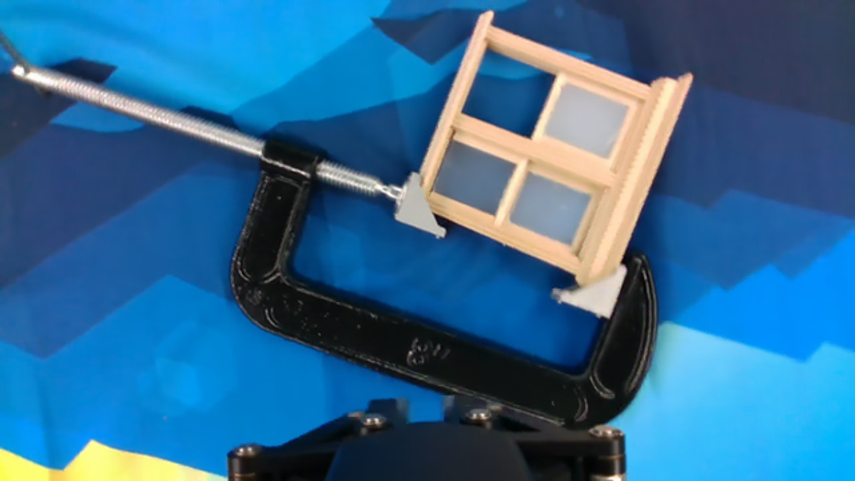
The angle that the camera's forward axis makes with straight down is 1 deg.
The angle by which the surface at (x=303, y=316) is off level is 2 deg.
